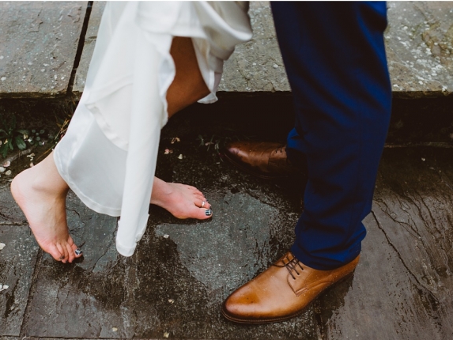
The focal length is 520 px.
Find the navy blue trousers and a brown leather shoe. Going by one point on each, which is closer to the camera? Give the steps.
Navy blue trousers: pixel (335, 118), depth ≈ 87.5 cm
Brown leather shoe: pixel (281, 291), depth ≈ 118.0 cm
Comparison: 87.5 < 118.0
Closer: navy blue trousers
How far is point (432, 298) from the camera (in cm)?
122.4
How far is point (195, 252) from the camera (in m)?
1.305
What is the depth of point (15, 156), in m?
1.506
